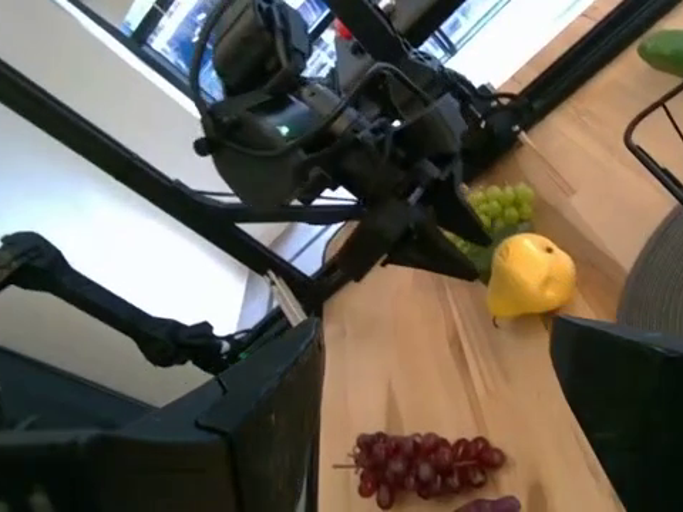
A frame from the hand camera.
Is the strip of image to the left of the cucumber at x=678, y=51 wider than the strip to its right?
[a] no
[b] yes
b
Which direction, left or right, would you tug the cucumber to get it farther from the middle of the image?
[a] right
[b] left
a
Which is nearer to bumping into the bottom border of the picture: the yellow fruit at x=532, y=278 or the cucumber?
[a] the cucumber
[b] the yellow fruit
b
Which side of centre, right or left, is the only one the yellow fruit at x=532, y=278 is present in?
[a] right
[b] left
a
